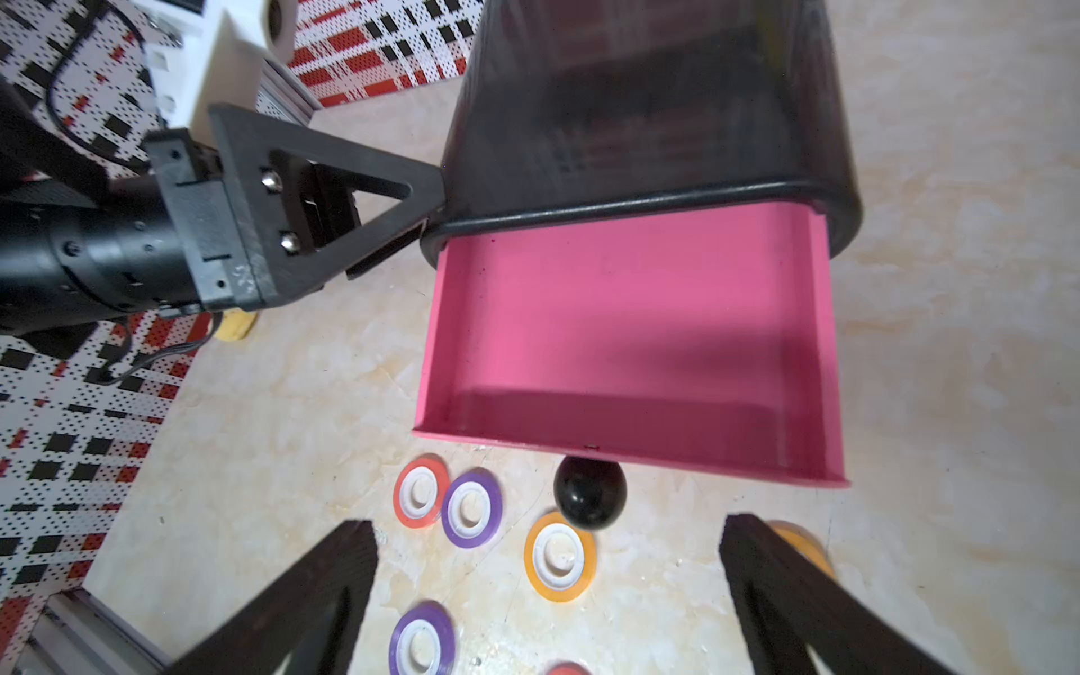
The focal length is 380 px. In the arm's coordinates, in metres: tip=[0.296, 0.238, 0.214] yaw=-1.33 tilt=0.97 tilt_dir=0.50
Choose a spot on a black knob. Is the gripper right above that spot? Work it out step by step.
Black knob: at (590, 481)
Going straight down, the gripper lands at: (647, 539)
Gap right in the image ≈ -0.002 m
Gap up in the image ≈ 0.021 m
Image right, in the arm's axes = (cos(yaw), sin(yaw)) = (cos(-1.33), sin(-1.33)) = (0.238, -0.971)
Image up, in the arm's axes = (-sin(yaw), cos(yaw)) = (0.971, 0.238)
Move = gap right × image right + gap up × image up = -0.002 × (0.238, -0.971) + 0.021 × (0.971, 0.238) = (0.020, 0.007) m
Target = tip + move = (0.296, 0.238) + (0.020, 0.007) = (0.316, 0.245) m
Distance to move = √(0.020² + 0.007²) = 0.021 m
Lined up (within 0.02 m)? 0.021 ≥ 0.02, so no
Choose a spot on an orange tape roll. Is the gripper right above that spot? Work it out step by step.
Orange tape roll: at (557, 582)
Going straight down, the gripper lands at: (647, 539)
Gap right in the image ≈ -0.069 m
Gap up in the image ≈ -0.027 m
Image right, in the arm's axes = (cos(yaw), sin(yaw)) = (cos(-1.33), sin(-1.33)) = (0.238, -0.971)
Image up, in the arm's axes = (-sin(yaw), cos(yaw)) = (0.971, 0.238)
Move = gap right × image right + gap up × image up = -0.069 × (0.238, -0.971) + (-0.027) × (0.971, 0.238) = (-0.043, 0.061) m
Target = tip + move = (0.296, 0.238) + (-0.043, 0.061) = (0.253, 0.299) m
Distance to move = √((-0.043)² + 0.061²) = 0.075 m
Lined up (within 0.02 m)? 0.075 ≥ 0.02, so no
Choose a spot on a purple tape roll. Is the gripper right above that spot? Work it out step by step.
Purple tape roll: at (478, 484)
Going straight down, the gripper lands at: (647, 539)
Gap right in the image ≈ -0.135 m
Gap up in the image ≈ 0.037 m
Image right, in the arm's axes = (cos(yaw), sin(yaw)) = (cos(-1.33), sin(-1.33)) = (0.238, -0.971)
Image up, in the arm's axes = (-sin(yaw), cos(yaw)) = (0.971, 0.238)
Move = gap right × image right + gap up × image up = -0.135 × (0.238, -0.971) + 0.037 × (0.971, 0.238) = (0.004, 0.140) m
Target = tip + move = (0.296, 0.238) + (0.004, 0.140) = (0.300, 0.378) m
Distance to move = √(0.004² + 0.140²) = 0.140 m
Lined up (within 0.02 m)? 0.140 ≥ 0.02, so no
